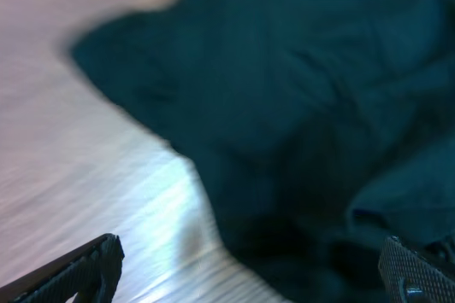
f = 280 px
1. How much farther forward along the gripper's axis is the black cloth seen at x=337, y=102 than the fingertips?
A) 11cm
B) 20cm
B
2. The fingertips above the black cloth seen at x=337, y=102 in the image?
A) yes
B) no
B
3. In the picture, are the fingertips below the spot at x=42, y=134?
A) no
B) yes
B
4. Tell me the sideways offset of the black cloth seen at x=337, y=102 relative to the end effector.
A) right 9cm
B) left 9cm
A
